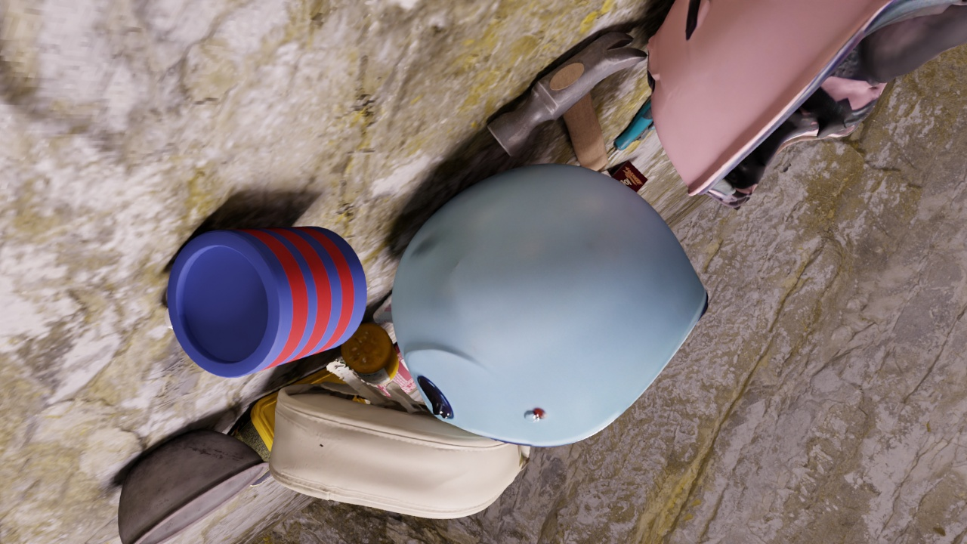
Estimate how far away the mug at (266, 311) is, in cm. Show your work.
Opposite edges: (166, 302), (366, 302)
Actual size ≈ 11.2 cm
Size in pixels = 366 - 166 = 200 px
Focal length ≈ 690 px
Depth = focal length * actual size / size in pixels = 690 * 11.2 / 200 = 38.6 cm
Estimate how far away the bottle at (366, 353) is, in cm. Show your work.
Opposite edges: (353, 334), (394, 375)
Actual size ≈ 6.7 cm
Size in pixels = sqrt((394 - 353)^2 + (375 - 334)^2) = 58 px
Depth = focal length * actual size / size in pixels = 690 * 6.7 / 58 = 79.7 cm
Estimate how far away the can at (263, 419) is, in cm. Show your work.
Opposite edges: (340, 378), (251, 485)
Actual size ≈ 16.0 cm
Size in pixels = sqrt((340 - 251)^2 + (485 - 378)^2) = 139 px
Depth = focal length * actual size / size in pixels = 690 * 16.0 / 139 = 79.4 cm
